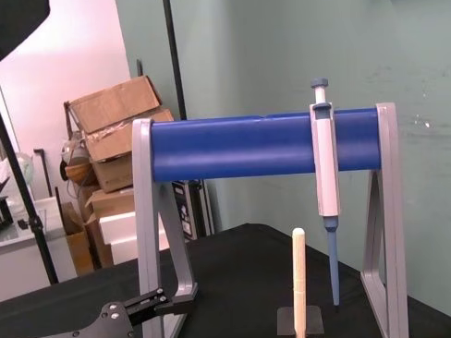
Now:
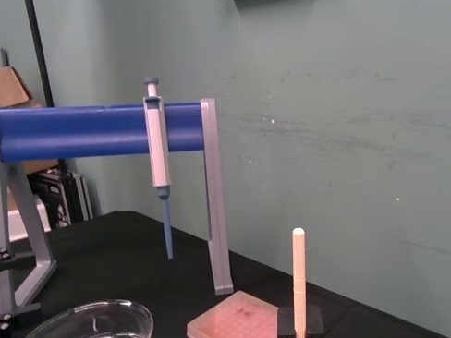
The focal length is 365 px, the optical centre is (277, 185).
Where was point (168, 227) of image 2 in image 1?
[335, 263]
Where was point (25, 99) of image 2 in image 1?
[156, 105]
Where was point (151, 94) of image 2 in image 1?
[319, 100]
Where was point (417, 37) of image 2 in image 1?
out of view
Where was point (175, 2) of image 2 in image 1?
out of view
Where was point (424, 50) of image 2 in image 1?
out of view
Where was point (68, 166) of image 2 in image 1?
hidden
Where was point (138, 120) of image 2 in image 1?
[301, 132]
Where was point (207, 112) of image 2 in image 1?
[385, 120]
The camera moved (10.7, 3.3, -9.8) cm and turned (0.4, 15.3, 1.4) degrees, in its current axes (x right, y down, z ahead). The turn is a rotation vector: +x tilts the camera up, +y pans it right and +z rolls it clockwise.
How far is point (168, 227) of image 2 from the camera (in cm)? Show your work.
Same point in image 1: (335, 263)
Lens distortion: small
Without the rotation = (335, 263) rotated by (-0.4, -15.3, -1.4) degrees = (239, 265)
Disparity in x = 239 - 168 = 71 px
Pixels from centre = 239 - 277 = -38 px
Depth = (focal length · move right - pixels from centre · move ahead) / disparity = (365 · 10.7 - (-38) · (-9.8)) / 71 = (3905.5 - 372.4) / 71 = 3533.1 / 71 = 49.8 cm
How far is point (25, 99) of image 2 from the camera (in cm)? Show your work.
Same point in image 1: (156, 105)
Lens distortion: small
Without the rotation = (156, 105) rotated by (-0.4, -15.3, -1.4) degrees = (32, 101)
Disparity in x = 32 - 25 = 7 px, too small to triangulate
Depth ≈ 158.1 cm
